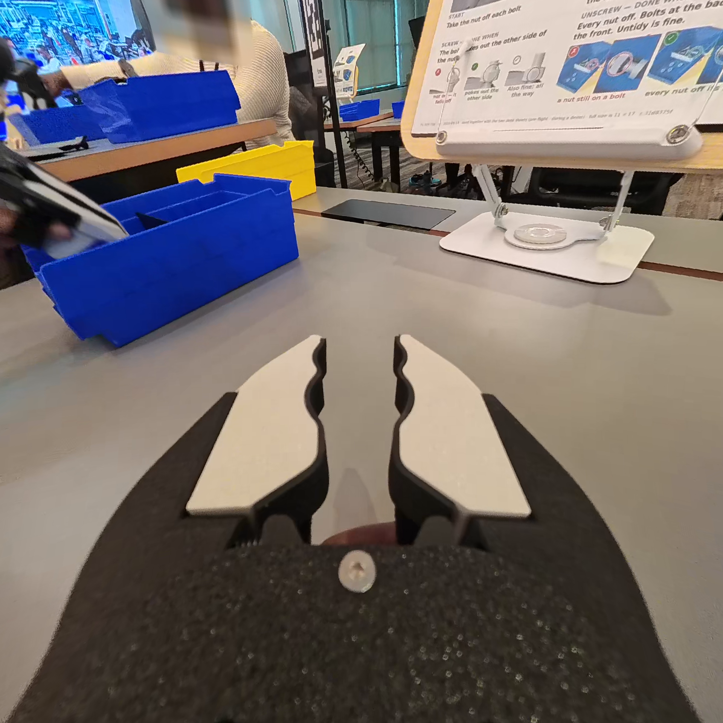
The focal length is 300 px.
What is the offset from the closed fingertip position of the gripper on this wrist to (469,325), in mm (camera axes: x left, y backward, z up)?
(-106, -152, 25)

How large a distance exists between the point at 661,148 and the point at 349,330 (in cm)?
28.0

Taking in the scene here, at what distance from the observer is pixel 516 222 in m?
0.45

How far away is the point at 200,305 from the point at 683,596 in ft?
1.52

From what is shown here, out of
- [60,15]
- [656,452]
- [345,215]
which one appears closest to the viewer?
[656,452]

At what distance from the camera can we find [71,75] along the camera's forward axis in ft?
3.75

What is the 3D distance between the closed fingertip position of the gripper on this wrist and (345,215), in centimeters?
53.1

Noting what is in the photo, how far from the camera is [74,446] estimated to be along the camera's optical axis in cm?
24.1

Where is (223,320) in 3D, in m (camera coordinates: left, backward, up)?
(0.163, -0.356, 0.048)

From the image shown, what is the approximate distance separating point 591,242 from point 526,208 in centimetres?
16.1

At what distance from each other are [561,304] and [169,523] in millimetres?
353

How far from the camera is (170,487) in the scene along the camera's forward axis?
0.07 m

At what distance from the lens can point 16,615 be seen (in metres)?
0.16

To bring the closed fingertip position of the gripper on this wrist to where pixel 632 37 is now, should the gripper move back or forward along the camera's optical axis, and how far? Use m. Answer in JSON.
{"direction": "forward", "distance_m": 0.093}

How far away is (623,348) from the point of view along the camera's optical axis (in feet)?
0.82

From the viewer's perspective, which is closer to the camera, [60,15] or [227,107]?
[227,107]

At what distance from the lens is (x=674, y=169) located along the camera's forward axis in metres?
0.23

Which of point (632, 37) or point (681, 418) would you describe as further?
point (632, 37)

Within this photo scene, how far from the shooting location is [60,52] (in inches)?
97.55

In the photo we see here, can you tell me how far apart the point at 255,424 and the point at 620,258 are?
439 millimetres

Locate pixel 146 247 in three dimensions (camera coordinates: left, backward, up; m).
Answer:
(0.219, -0.309, 0.116)

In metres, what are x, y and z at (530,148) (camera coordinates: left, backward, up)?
(-0.154, -0.276, 0.193)

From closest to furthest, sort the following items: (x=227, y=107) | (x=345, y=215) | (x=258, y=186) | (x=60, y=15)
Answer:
(x=258, y=186), (x=345, y=215), (x=227, y=107), (x=60, y=15)

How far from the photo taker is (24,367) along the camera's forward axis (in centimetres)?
33.1

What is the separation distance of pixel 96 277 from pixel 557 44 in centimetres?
46.9

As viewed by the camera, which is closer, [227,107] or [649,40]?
[649,40]

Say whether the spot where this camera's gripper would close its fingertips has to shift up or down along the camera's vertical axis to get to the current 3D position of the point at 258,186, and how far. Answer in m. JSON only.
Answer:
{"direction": "up", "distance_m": 0.249}
